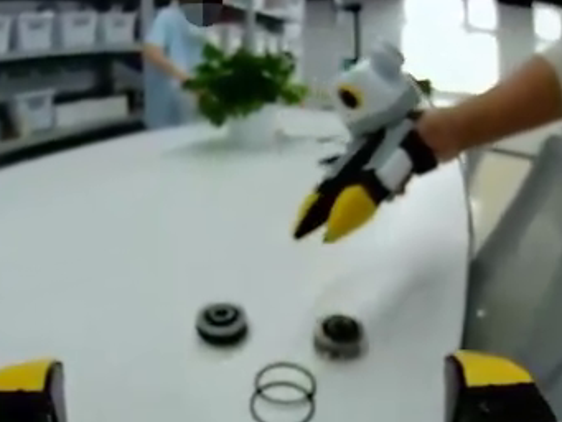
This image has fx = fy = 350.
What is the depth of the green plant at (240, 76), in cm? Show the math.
Physical span ≈ 30.4 cm
Edges: (191, 91), (294, 62)
Apparent span = √((294 − 191)² + (91 − 62)²) = 107 px
Distance = focal length × physical span ÷ apparent span = 350 × 30.4 ÷ 107 = 99.4 cm
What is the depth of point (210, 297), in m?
0.33
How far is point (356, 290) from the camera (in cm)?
33.6
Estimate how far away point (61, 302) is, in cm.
31.6
